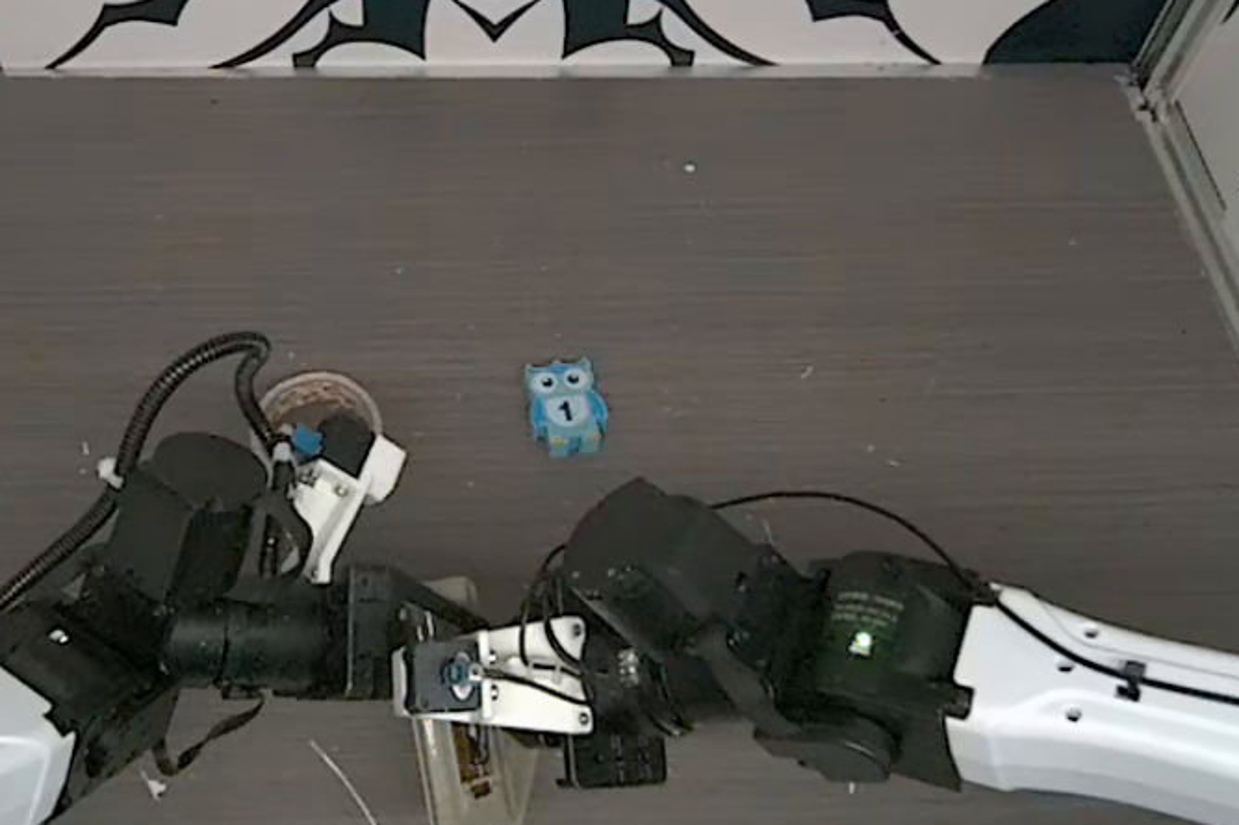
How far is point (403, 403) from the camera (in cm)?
100.5
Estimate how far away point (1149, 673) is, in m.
0.502
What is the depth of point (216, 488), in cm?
65.3
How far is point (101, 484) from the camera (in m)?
0.652
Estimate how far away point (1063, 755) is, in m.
0.509
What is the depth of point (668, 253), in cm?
112.7
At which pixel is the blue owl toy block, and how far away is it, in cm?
(564, 401), 100.4 cm
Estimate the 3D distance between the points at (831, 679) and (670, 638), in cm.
7.0
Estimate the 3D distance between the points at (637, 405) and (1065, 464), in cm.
31.2
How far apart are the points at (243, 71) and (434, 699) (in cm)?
74.3
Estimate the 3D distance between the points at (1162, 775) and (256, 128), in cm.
90.1
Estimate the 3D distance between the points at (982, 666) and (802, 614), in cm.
8.5
